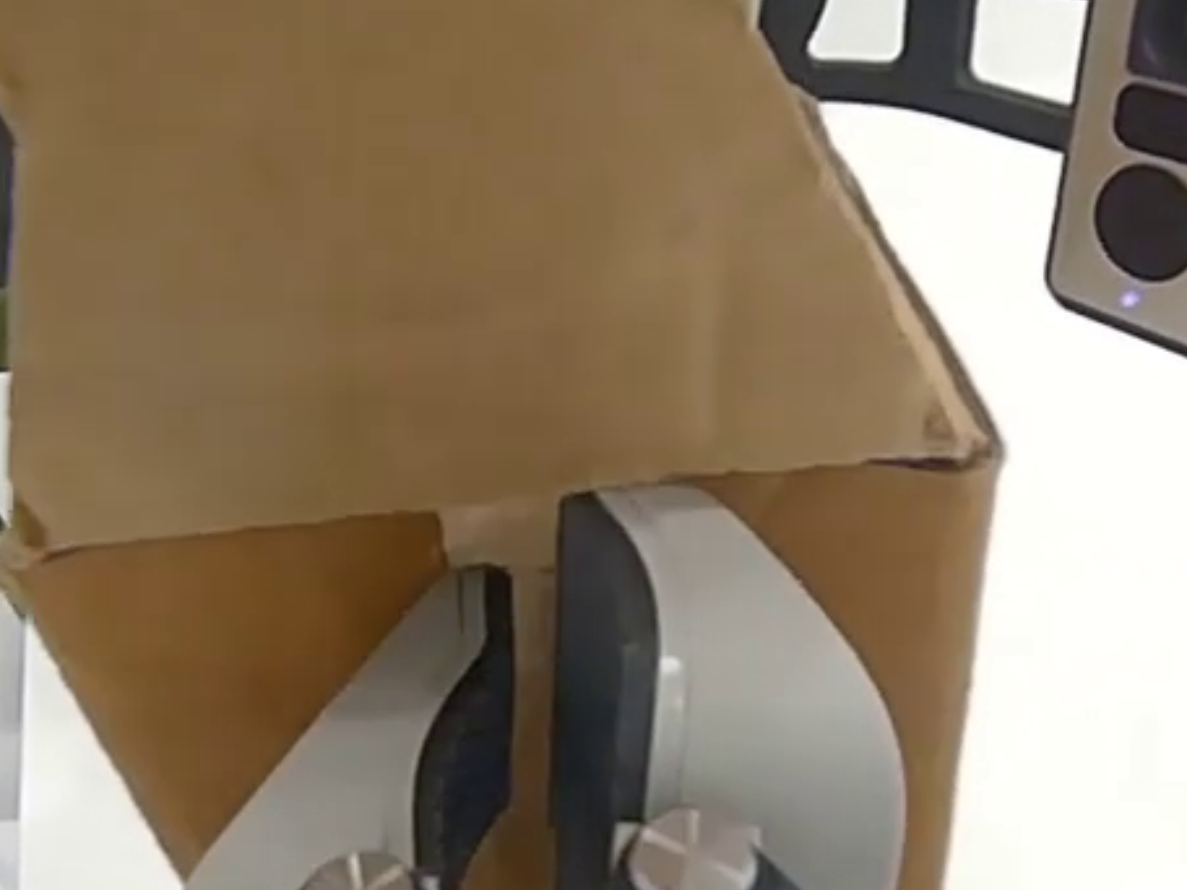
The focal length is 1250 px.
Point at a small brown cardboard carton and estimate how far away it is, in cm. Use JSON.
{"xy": [425, 199], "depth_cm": 9.6}
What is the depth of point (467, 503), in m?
0.105
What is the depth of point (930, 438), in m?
0.105
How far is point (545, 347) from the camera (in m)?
0.101
